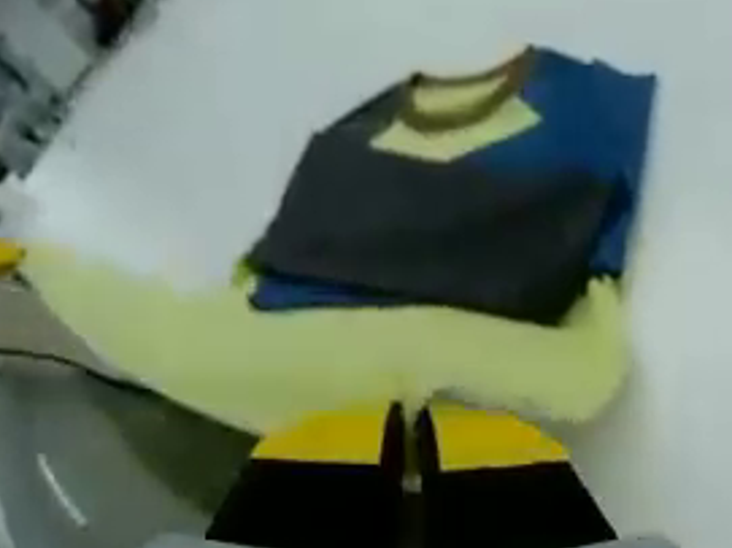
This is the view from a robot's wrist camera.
The distance from the camera to the spot at (55, 238) is 101.6cm.
The garment near (449, 211) sits 37.4cm from the camera.
Taking depth into account, the spot at (55, 238) and the spot at (501, 90) are 94.0cm apart.
The range from the camera to the spot at (511, 122) is 38.4cm.
